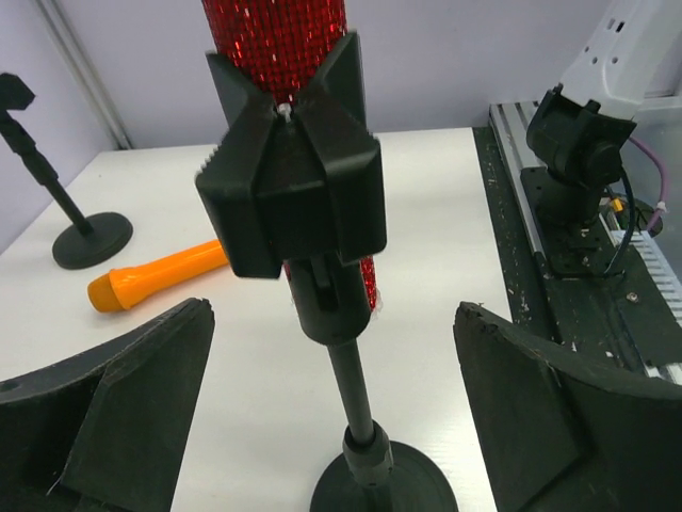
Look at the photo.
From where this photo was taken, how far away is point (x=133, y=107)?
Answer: 80.4 cm.
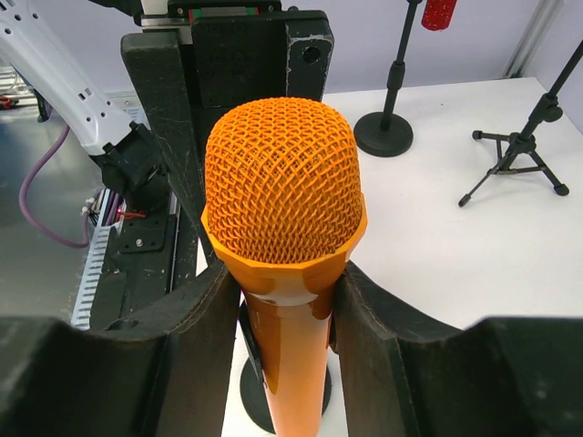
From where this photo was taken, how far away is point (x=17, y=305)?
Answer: 50.1 cm.
